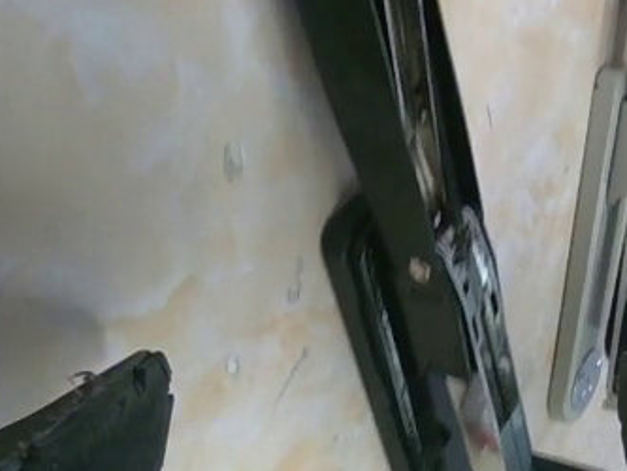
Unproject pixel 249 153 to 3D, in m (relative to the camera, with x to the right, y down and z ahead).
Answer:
(-0.013, -0.017, 0.176)

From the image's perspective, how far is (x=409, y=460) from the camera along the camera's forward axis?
0.239m

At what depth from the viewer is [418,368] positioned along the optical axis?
22.3 cm

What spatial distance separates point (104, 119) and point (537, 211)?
0.184m

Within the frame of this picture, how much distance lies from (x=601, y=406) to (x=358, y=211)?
0.819 ft

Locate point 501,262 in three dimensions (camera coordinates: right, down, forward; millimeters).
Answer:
(66, 10, 277)

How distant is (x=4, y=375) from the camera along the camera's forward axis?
0.145 m

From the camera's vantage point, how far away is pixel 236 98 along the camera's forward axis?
0.170 m

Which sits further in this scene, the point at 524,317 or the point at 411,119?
the point at 524,317

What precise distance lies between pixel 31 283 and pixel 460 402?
0.427 ft

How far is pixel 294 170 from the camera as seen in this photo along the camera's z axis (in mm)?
188

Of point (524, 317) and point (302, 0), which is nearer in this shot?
point (302, 0)

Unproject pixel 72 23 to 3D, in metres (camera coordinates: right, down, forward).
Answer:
(-0.039, -0.035, 0.140)

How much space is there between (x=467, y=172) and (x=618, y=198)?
0.473 ft

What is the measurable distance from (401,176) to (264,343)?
51mm

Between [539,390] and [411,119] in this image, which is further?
[539,390]

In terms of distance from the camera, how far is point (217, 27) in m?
0.163

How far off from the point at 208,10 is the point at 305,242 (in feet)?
0.198

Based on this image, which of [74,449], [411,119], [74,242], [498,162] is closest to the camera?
[74,449]

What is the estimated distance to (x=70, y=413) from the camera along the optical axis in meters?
0.113

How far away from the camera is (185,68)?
0.159m

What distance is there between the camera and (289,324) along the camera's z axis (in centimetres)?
19.9

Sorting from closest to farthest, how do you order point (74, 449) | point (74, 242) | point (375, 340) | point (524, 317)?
point (74, 449) → point (74, 242) → point (375, 340) → point (524, 317)
